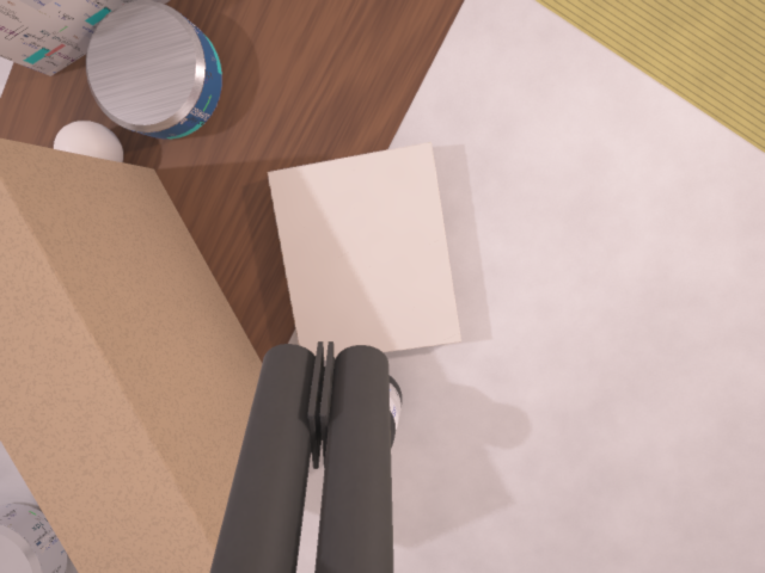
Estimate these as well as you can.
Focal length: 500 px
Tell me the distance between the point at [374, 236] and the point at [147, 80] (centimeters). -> 18.3 cm.
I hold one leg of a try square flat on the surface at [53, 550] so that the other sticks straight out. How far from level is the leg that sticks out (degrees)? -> 0°.
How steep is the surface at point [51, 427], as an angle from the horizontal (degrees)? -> 0°.
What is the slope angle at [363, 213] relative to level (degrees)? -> 0°.
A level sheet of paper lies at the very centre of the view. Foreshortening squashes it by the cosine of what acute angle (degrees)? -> 9°.
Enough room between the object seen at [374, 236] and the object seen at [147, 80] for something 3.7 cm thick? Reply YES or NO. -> YES.
